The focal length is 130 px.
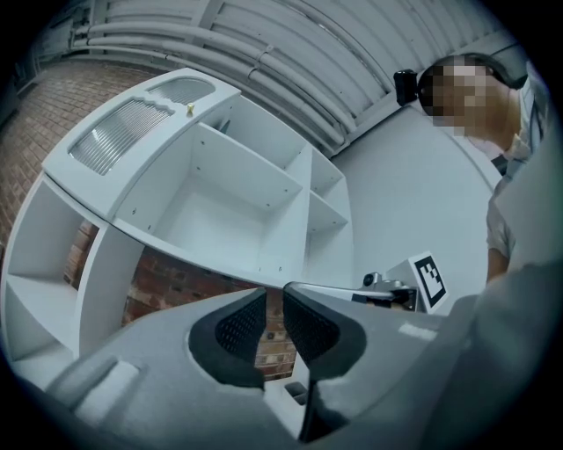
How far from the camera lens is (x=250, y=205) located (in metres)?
0.580

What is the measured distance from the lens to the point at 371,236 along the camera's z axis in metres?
0.774

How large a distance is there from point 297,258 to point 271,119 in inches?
23.72

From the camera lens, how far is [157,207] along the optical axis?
30.9cm

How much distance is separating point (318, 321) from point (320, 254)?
0.595m

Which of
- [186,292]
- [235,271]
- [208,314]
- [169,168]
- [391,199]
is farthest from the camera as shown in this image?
[391,199]

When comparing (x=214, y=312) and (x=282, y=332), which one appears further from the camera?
(x=282, y=332)

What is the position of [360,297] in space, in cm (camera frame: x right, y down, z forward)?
(7.5, 7.0, 10.5)

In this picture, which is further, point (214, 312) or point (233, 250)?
point (233, 250)

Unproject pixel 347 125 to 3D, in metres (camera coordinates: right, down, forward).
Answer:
(0.573, -0.840, 0.909)

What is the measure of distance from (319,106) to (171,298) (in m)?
1.873

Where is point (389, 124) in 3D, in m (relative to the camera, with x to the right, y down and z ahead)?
(1.046, -0.958, 0.884)

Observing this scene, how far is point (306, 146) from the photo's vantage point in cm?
59.8

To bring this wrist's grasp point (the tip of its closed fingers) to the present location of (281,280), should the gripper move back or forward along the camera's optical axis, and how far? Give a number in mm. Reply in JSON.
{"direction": "forward", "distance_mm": 191}

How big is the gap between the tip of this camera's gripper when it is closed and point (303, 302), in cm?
2.7

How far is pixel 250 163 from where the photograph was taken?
1.284 ft

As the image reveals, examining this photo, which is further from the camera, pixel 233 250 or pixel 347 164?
pixel 347 164

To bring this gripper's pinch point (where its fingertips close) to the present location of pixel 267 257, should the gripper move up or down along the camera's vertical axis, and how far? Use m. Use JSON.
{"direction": "down", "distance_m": 0.066}

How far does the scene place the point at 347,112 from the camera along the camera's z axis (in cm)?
109.8

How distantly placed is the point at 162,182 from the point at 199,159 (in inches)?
6.51

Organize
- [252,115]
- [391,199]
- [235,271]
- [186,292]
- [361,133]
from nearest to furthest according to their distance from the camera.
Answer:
[235,271]
[186,292]
[252,115]
[391,199]
[361,133]

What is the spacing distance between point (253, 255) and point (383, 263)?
72.8 cm

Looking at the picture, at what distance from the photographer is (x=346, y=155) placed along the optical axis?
1.269m

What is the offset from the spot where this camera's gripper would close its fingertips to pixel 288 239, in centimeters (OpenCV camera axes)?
(1.5, -0.4, 29.9)

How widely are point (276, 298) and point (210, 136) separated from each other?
680mm

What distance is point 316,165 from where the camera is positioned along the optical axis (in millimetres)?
682

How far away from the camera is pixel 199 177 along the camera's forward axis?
0.475 metres
